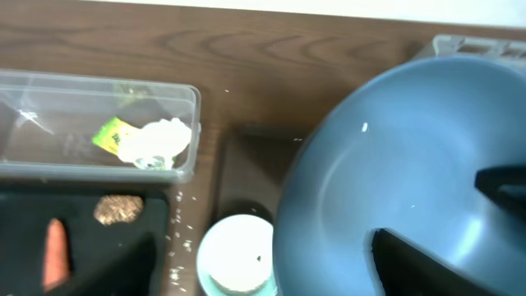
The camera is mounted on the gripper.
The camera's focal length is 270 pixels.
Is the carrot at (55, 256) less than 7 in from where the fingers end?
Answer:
no
